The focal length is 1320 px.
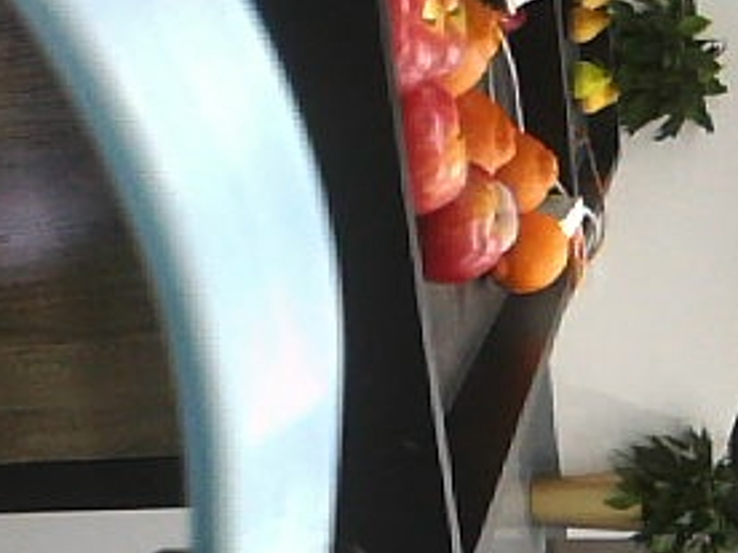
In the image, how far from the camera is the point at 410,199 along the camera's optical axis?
2.769ft

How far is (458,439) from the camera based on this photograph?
117.7 cm

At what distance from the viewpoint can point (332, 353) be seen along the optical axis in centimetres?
9.5

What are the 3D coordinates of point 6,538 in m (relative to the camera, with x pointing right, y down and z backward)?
(-0.512, 0.372, -1.821)

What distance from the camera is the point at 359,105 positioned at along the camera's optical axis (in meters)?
0.825

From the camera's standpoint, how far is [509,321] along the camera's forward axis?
157.3 cm

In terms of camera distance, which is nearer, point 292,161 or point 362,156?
point 292,161

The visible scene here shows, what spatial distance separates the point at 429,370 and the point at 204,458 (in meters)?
0.764

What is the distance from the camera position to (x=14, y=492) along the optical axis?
98.5 centimetres

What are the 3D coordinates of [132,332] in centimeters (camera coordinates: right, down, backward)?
(-17.0, 4.1, -93.5)

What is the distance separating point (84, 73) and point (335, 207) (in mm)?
761

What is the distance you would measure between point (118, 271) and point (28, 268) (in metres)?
0.072

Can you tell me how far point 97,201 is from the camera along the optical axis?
92.0 cm

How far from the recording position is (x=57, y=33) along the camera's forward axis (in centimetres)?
7.8

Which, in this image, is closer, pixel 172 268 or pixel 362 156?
pixel 172 268

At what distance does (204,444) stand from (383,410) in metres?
0.777

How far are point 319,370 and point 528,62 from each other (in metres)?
2.036

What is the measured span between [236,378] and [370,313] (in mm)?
766

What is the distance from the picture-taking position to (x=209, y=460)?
0.085 m

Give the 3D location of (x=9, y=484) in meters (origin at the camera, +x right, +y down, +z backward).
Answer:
(-0.275, 0.160, -0.985)
